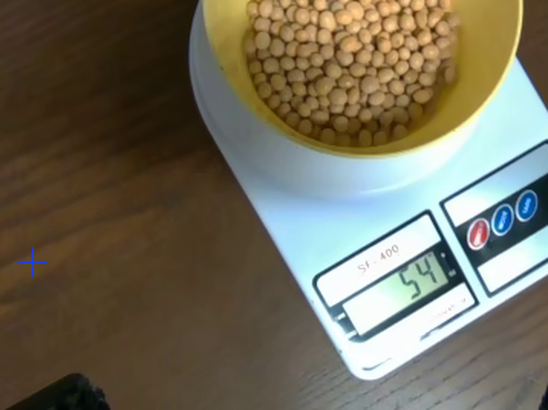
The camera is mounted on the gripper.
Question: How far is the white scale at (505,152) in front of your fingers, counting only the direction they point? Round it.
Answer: Along where the gripper points, the separation between its tips and the white scale at (505,152) is 7 in.

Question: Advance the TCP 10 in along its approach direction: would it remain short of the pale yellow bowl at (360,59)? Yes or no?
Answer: no

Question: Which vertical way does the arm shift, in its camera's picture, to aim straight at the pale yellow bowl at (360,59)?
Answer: Per the wrist feed, pointing the jaws at the pale yellow bowl at (360,59) needs a move up.

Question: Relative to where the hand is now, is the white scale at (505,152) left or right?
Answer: Relative to the end effector, the white scale at (505,152) falls on the right.

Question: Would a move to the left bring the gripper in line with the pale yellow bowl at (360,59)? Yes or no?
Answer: no

